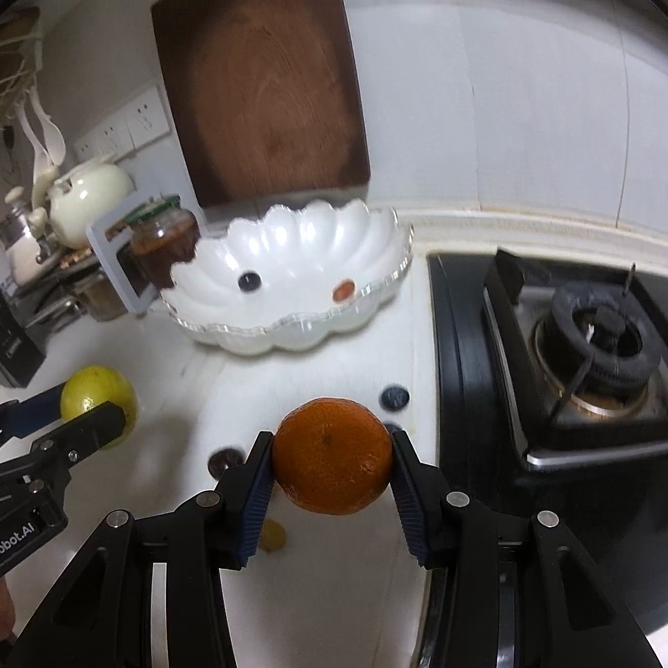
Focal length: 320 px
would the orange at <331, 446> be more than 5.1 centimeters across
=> no
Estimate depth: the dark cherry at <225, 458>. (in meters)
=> 0.208 meters
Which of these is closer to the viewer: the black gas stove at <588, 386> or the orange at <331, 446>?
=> the orange
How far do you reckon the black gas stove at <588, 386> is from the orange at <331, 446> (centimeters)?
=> 21.5 centimeters
